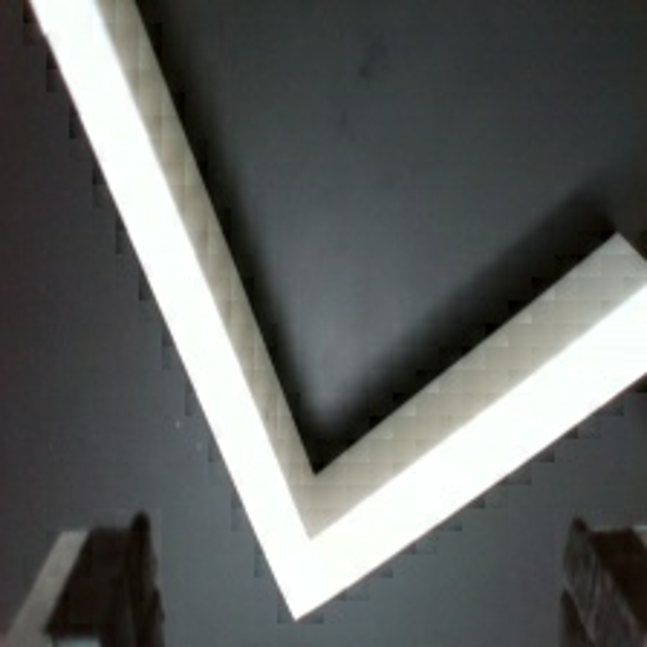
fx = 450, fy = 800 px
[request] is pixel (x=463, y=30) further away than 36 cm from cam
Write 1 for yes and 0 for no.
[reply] 0
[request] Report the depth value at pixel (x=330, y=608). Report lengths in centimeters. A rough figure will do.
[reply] 25 cm
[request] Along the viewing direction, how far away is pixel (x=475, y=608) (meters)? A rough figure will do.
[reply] 0.25 m
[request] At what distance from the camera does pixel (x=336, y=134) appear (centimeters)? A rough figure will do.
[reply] 20 cm
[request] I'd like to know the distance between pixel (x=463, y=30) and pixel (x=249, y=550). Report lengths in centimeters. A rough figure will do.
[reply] 18 cm
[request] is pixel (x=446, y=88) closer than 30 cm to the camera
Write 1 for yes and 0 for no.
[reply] 1
